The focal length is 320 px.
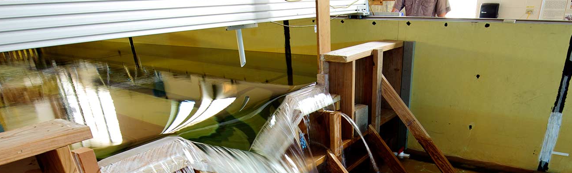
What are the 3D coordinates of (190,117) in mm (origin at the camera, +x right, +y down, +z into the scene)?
(-616, 219, 2320)

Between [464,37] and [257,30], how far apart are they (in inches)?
85.8

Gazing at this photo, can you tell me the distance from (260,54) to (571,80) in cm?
301

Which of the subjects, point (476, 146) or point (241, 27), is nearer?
point (241, 27)

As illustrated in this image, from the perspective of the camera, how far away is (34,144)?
0.98 metres

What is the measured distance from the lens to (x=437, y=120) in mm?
2705

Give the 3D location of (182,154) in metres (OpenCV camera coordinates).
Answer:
(-0.43, 0.30, 1.49)

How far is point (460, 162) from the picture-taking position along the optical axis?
8.88 feet

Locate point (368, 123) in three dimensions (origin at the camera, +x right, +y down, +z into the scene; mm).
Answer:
(703, 302, 2534)

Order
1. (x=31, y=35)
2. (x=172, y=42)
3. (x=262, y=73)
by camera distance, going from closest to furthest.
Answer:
(x=31, y=35) → (x=262, y=73) → (x=172, y=42)

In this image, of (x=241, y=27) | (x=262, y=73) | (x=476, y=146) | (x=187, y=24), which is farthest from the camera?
(x=262, y=73)

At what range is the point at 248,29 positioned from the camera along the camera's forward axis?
12.4 ft

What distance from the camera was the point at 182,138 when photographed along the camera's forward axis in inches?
62.1

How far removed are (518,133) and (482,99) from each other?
42cm

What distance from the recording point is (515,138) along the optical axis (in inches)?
94.1

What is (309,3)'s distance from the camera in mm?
2461

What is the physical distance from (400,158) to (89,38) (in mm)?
2549

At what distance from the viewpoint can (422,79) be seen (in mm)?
2647

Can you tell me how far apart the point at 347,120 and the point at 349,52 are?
49 centimetres

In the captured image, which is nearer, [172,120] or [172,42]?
[172,120]

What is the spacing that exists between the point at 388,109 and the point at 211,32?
262 cm

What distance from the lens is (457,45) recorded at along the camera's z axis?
7.81ft
